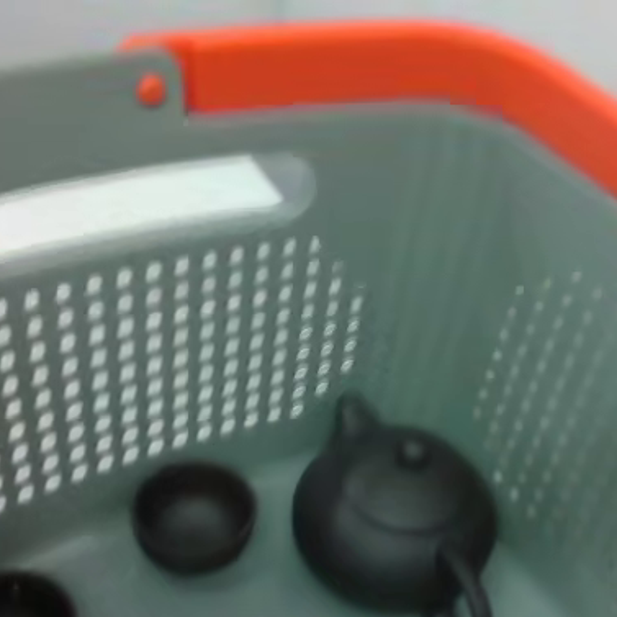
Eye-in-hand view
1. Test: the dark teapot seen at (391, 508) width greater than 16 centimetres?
Nope
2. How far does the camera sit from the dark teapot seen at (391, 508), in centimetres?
37.0 centimetres
